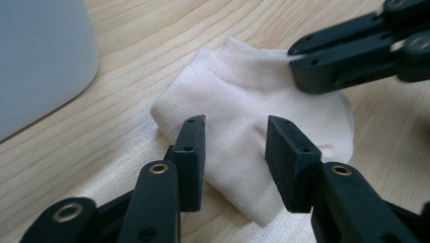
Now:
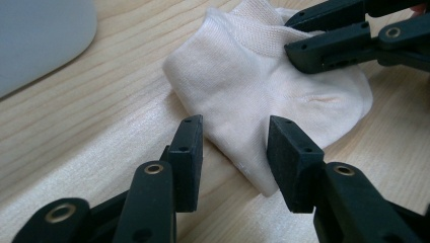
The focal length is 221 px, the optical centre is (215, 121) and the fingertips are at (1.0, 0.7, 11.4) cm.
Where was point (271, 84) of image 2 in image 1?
[258, 116]
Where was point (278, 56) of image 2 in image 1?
[266, 87]
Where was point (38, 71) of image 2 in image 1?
[44, 110]
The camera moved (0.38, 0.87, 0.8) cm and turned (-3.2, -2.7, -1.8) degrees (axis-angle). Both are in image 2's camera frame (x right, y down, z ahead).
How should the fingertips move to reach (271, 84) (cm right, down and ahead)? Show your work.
Same point in image 1: (258, 116)
Lens distortion: small
Without the rotation = (258, 116) rotated by (3.2, 2.7, 1.8) degrees = (269, 105)
Parallax in y = 105 − 84 = 21 px
Pixels from centre = 105 − 121 = -16 px
Depth = (focal length × move down − pixels from centre × move ahead) ÷ parallax = (221 × 0.87 − (-16) × 0.8) ÷ 21 = (192.27 − (-12.8)) ÷ 21 = 205.07 ÷ 21 = 9.8 cm
Right of the camera = (x − centre x) × depth ÷ focal length = (271 − 215) × 9.8 ÷ 221 = 2.5 cm
Down from the camera = (y − centre y) × depth ÷ focal length = (84 − 121) × 9.8 ÷ 221 = -1.6 cm
From the fingertips = (right, down, depth) − fingertips = (2.5, -1.6, 9.8) − (1.0, 0.7, 11.4) = (1.5, -2.3, -1.6) cm
Between the fingers? no
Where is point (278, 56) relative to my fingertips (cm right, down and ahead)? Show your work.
Same point in image 1: (266, 87)
Lens distortion: small
Without the rotation = (266, 87) rotated by (3.2, 2.7, 1.8) degrees = (279, 76)
Parallax in y = 76 − 56 = 20 px
Pixels from centre = 76 − 121 = -45 px
Depth = (focal length × move down − pixels from centre × move ahead) ÷ parallax = (221 × 0.87 − (-45) × 0.8) ÷ 20 = (192.27 − (-36)) ÷ 20 = 228.27 ÷ 20 = 11.4 cm
Right of the camera = (x − centre x) × depth ÷ focal length = (278 − 215) × 11.4 ÷ 221 = 3.2 cm
Down from the camera = (y − centre y) × depth ÷ focal length = (56 − 121) × 11.4 ÷ 221 = -3.4 cm
From the fingertips = (right, down, depth) − fingertips = (3.2, -3.4, 11.4) − (1.0, 0.7, 11.4) = (2.2, -4.1, 0.0) cm
Between the fingers? no
